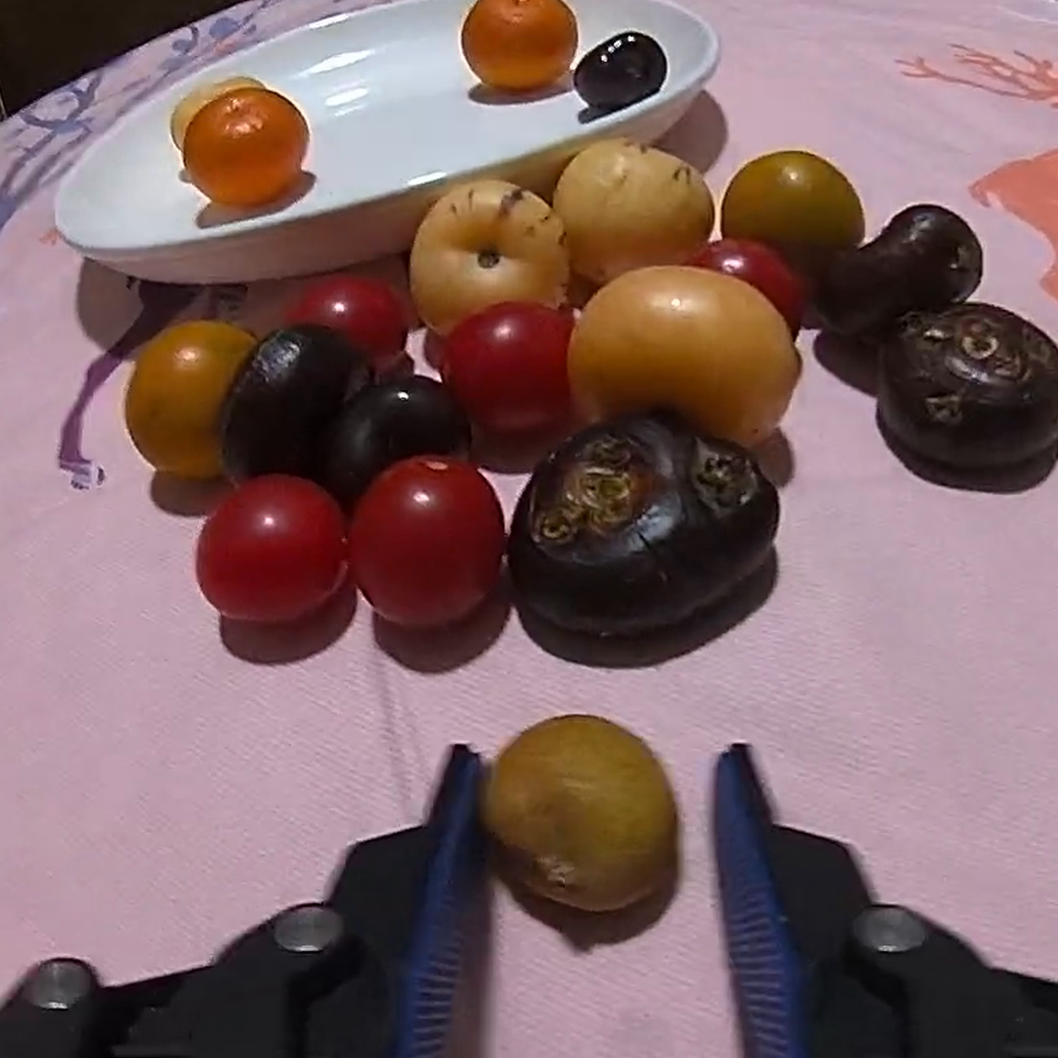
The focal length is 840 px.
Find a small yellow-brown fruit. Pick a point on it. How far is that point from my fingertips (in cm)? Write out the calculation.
Where the fingertips would meet: at (594, 784), depth: about 13.1 cm
Small yellow-brown fruit: at (583, 814), depth: about 10.5 cm
Ahead = object depth - fingertip depth = 10.5 - 13.1 = -2.6 cm
Right of the fingertips: about -0.1 cm
Down from the fingertips: about -0.3 cm
Distance = sqrt(ahead^2 + right^2 + down^2) = sqrt((-2.6)^2 + (-0.1)^2 + (-0.3)^2) = 2.6 cm
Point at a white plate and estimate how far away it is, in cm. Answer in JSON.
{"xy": [281, 245], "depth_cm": 19.7}
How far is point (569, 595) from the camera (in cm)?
13.9
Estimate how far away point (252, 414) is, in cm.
15.4
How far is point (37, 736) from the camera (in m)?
0.146
